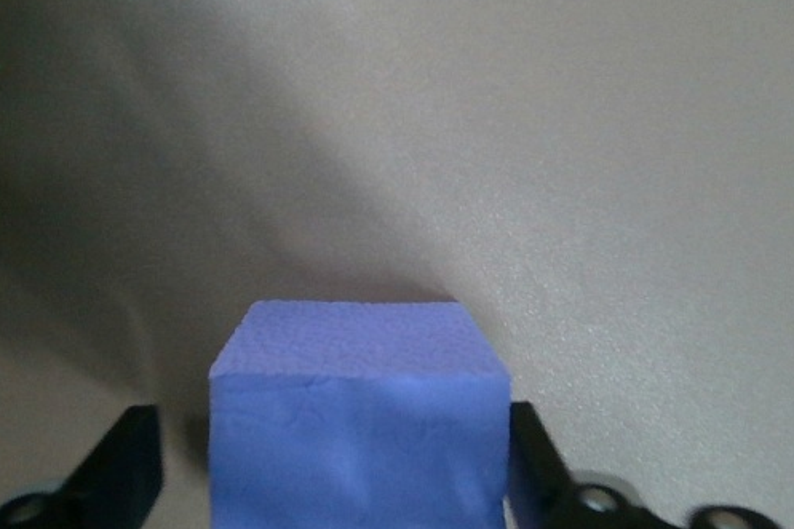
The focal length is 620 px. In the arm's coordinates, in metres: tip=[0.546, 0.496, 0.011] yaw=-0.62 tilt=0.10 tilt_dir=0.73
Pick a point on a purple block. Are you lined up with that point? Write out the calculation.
Purple block: pixel (357, 445)
Where the gripper would land: (332, 414)
Error right in the picture ≈ 0.007 m
Error up in the picture ≈ 0.011 m, ignoring height (the point only appears below the landing spot because of the viewpoint)
Picture right, in the arm's axes = (cos(yaw), sin(yaw)) = (cos(-0.62), sin(-0.62)) = (0.814, -0.581)
Picture up, in the arm's axes = (-sin(yaw), cos(yaw)) = (0.581, 0.814)
Move = error right * picture right + error up * picture up = 0.007 * (0.814, -0.581) + 0.011 * (0.581, 0.814) = (0.012, 0.005) m
Target = tip + move = (0.546, 0.496) + (0.012, 0.005) = (0.558, 0.501) m
Distance to move = sqrt(0.012^2 + 0.005^2) = 0.013 m
Lined up (within 0.02 m)? 0.013 < 0.02, so yes
